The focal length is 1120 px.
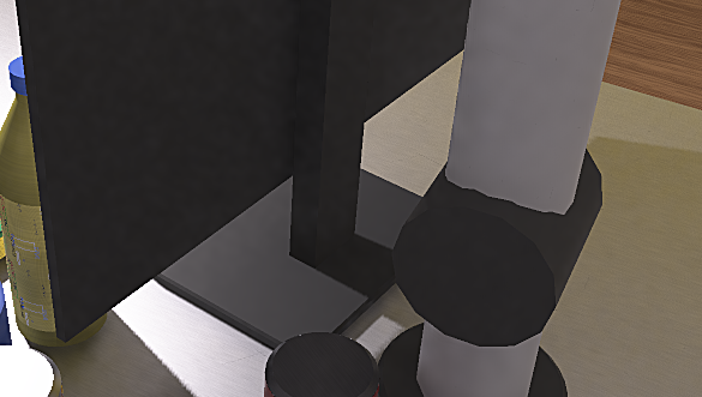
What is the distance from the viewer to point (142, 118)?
667 millimetres

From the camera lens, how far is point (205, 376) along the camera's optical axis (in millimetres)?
798

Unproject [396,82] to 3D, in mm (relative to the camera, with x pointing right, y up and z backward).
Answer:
(38, 97, -933)

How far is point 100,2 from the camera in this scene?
597mm

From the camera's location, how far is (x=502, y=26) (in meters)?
0.57

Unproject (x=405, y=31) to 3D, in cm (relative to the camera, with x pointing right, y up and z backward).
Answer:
(4.4, 13.5, -90.9)

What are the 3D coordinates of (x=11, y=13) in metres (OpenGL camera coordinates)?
(-0.364, 0.198, -1.197)

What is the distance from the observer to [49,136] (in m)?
0.61

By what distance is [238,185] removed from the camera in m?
0.79

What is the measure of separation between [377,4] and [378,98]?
0.306ft

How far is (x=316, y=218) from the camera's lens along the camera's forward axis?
2.801 ft

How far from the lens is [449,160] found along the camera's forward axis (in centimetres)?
65.4

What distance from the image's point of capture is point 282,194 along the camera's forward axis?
37.66 inches

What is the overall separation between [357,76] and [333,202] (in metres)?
0.11
